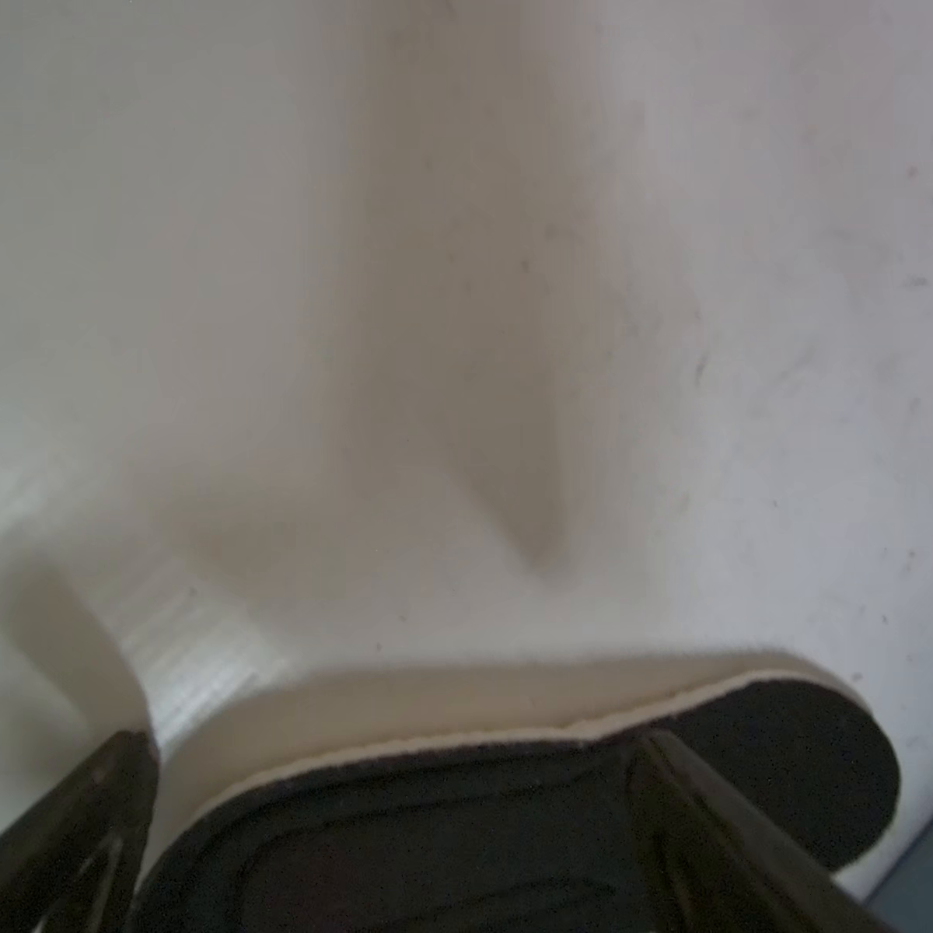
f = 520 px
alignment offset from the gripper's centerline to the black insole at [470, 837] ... 1.8 centimeters to the right, 4.4 centimeters down.
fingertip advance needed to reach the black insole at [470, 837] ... 1.1 centimeters.
